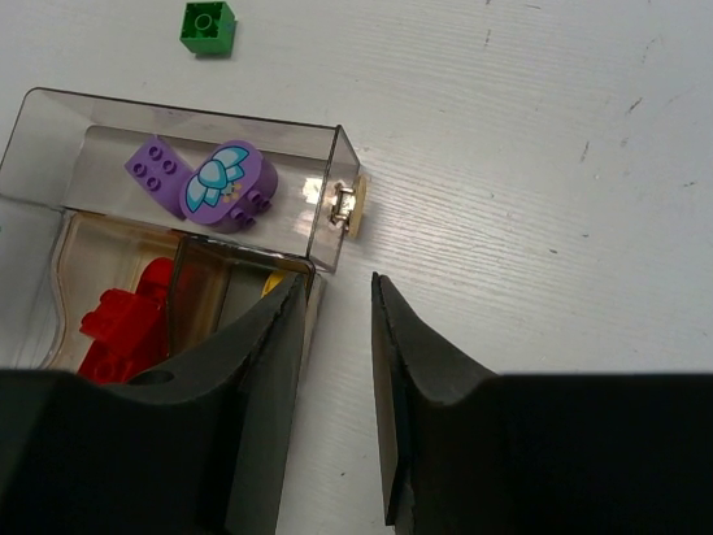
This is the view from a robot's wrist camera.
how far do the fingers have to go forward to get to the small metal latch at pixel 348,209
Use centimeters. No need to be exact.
About 12 centimeters
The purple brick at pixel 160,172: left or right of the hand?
Left
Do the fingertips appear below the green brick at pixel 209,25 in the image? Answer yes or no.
Yes
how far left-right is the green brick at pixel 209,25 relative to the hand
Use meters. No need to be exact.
Left 0.11 meters
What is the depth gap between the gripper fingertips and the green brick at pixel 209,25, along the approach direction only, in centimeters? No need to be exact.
About 27 centimeters
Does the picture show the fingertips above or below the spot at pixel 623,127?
Below
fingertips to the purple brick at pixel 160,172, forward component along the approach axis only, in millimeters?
About 175 millimeters
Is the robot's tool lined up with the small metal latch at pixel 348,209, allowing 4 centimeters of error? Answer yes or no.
No
